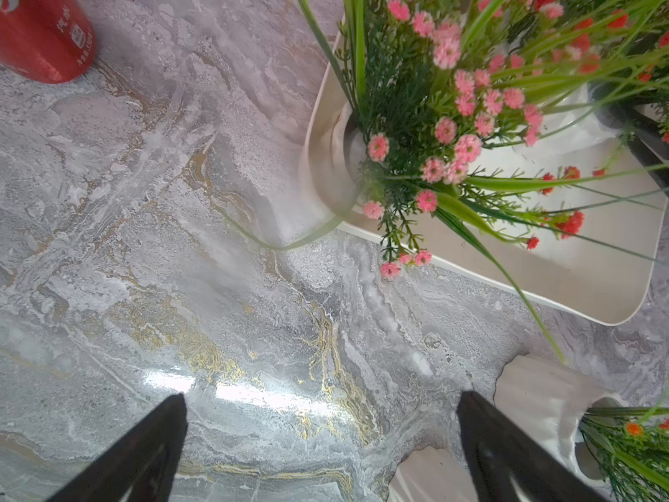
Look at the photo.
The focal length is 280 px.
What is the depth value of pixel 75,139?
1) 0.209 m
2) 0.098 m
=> 1)
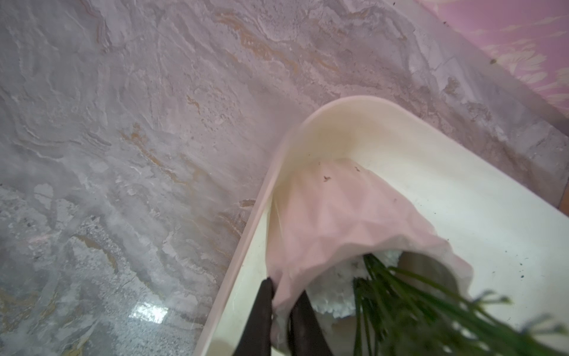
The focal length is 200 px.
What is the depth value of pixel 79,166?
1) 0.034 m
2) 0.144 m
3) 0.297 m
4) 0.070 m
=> 2)
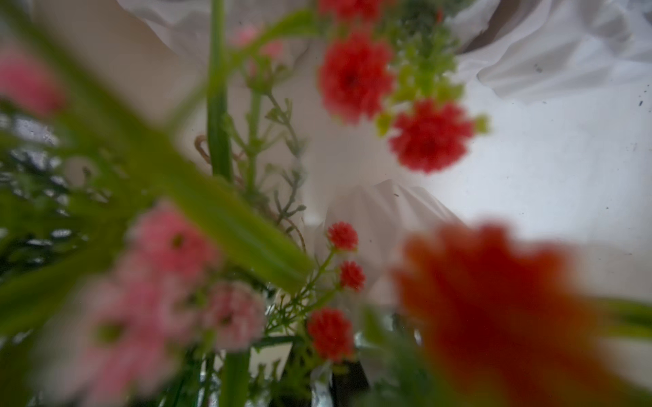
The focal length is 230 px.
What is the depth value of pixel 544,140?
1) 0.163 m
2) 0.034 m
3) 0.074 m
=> 1)
